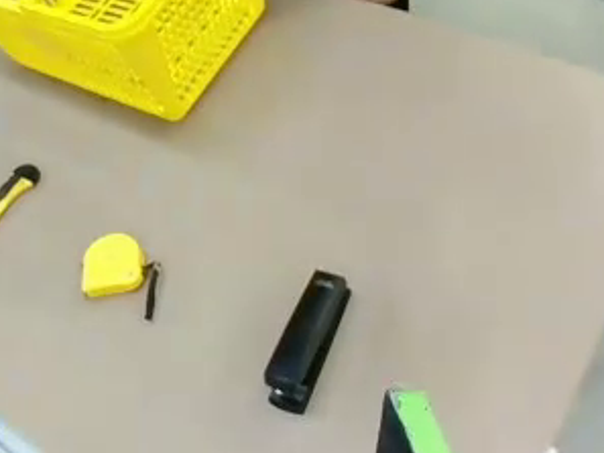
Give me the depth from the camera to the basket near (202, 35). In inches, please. 28.6 inches.
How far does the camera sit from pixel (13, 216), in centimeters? 76.3 centimeters.
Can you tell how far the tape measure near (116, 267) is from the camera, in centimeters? 68.5 centimeters.
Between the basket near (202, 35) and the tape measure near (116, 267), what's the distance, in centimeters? 24.9 centimeters.
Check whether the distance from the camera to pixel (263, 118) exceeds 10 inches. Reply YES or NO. YES.
